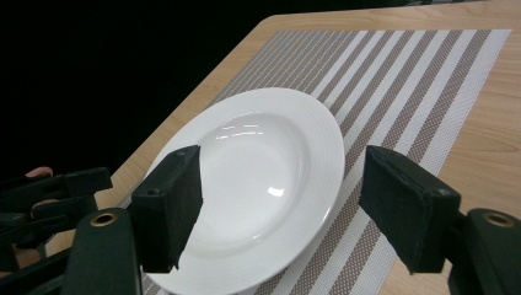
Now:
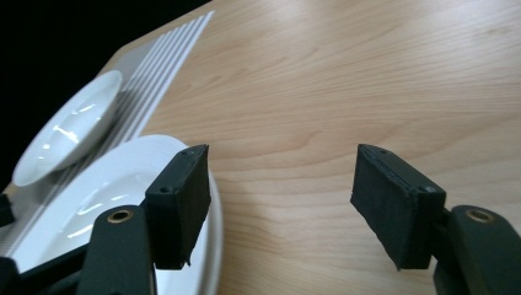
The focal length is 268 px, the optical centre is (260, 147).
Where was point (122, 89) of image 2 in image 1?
hidden
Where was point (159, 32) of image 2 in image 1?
[350, 20]
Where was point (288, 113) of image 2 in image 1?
out of view
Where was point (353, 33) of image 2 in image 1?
out of view
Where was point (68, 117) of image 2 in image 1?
[209, 134]
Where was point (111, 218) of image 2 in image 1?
on the gripper
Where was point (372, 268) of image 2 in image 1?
out of view
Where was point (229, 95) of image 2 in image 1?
out of view
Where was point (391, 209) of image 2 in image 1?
on the gripper
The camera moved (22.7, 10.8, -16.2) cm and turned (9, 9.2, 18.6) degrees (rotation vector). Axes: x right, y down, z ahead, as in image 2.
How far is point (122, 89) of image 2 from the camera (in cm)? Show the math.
Same point in image 1: hidden, so can't triangulate
Estimated depth ≈ 47.5 cm
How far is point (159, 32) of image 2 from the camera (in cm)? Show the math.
Same point in image 1: (350, 20)
Lens distortion: small
With the camera's turn undone = (350, 20) rotated by (-9, -9.2, -18.6) degrees = (267, 57)
Parallax in x = 267 − 159 = 108 px
Pixels from centre = 267 − 260 = 7 px
Depth = (focal length × move right − pixels from centre × move ahead) / parallax = (268 × 22.7 − 7 × (-16.2)) / 108 = (6083.6 − (-113.4)) / 108 = 6197 / 108 = 57.4 cm
